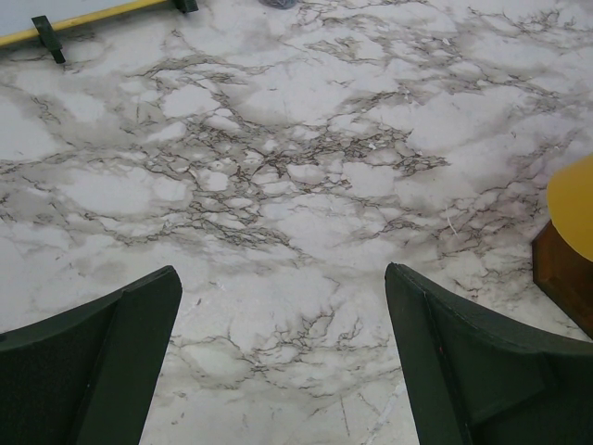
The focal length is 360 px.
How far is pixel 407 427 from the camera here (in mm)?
306

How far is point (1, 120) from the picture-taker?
1.120 ft

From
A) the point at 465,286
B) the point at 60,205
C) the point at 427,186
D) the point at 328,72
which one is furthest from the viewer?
the point at 328,72

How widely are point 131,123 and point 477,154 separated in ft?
1.240

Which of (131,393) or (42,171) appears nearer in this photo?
(131,393)

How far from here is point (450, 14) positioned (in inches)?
19.28

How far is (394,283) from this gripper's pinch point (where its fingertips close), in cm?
4.5

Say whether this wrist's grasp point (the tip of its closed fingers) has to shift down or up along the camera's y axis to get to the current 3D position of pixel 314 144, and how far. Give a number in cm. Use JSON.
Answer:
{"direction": "up", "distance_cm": 10.7}

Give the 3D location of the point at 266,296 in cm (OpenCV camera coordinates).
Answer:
(-3.0, 6.1, 32.5)

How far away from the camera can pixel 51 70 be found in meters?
0.367

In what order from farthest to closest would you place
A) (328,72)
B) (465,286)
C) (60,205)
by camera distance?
(328,72) > (465,286) > (60,205)

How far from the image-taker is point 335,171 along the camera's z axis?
37.9 centimetres

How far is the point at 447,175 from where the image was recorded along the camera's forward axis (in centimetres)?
39.9

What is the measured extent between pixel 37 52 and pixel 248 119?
0.747ft

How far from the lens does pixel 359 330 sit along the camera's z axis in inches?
12.88

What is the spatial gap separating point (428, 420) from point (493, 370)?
45 millimetres

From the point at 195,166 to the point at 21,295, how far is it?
18.1 cm

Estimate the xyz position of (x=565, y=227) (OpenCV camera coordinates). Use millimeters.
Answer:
(188, 0, 254)

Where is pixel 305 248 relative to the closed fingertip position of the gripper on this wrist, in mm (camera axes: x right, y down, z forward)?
(12, 2, 196)

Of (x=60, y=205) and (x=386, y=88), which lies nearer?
(x=60, y=205)

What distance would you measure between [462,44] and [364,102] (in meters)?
0.180

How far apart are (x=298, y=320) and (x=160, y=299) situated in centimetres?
20.9

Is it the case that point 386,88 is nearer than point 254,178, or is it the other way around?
point 254,178

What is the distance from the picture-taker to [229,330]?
31.0 centimetres

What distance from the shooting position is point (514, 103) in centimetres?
45.2

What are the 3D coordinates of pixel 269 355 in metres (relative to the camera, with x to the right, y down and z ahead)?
(-0.026, 0.109, 0.309)

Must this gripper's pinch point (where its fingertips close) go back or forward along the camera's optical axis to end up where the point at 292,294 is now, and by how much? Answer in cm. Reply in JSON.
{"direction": "forward", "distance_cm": 18.0}
